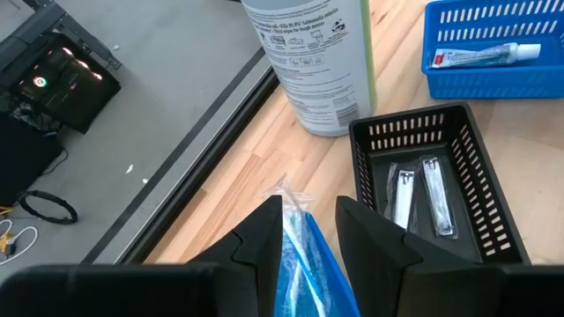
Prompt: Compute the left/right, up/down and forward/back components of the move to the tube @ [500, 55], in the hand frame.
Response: 23 cm to the right, then 6 cm up, then 24 cm forward

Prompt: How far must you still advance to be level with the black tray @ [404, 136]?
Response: approx. 20 cm

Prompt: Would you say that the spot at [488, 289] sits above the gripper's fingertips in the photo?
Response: no

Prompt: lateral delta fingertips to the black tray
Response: 12 cm to the right

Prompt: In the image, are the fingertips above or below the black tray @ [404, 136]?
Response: below

